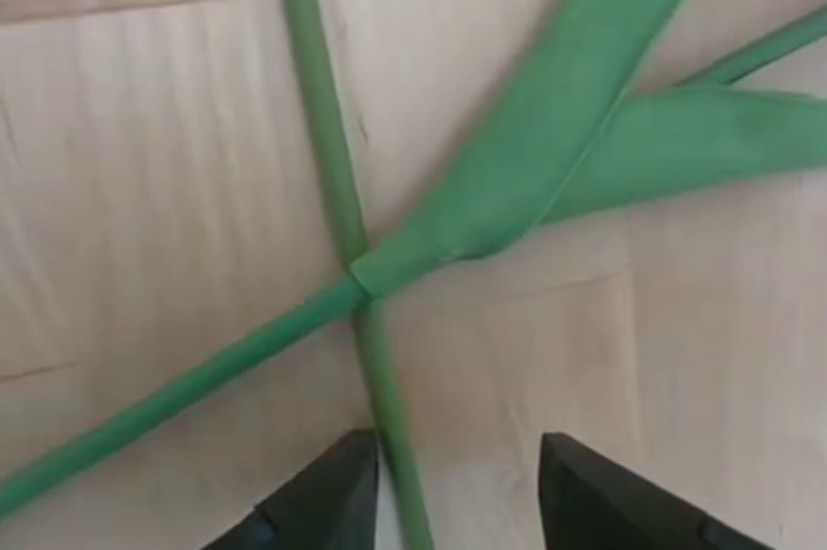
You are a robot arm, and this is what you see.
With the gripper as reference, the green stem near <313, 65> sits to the left.
